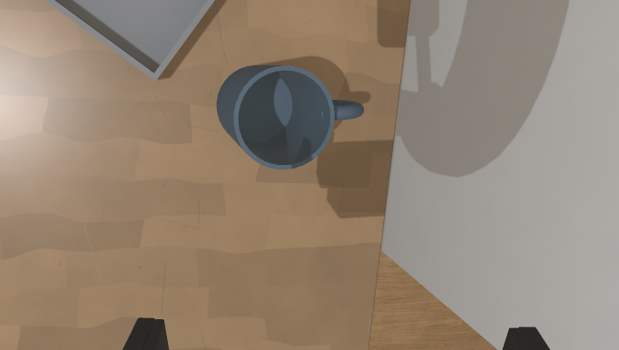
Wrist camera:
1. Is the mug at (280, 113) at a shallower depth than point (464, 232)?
Yep
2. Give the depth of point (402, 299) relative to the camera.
144.8cm
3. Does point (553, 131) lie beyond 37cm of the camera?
Yep
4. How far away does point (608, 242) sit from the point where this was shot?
55.8cm
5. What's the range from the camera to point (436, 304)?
148.6cm
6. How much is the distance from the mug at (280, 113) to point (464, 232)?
51.2cm
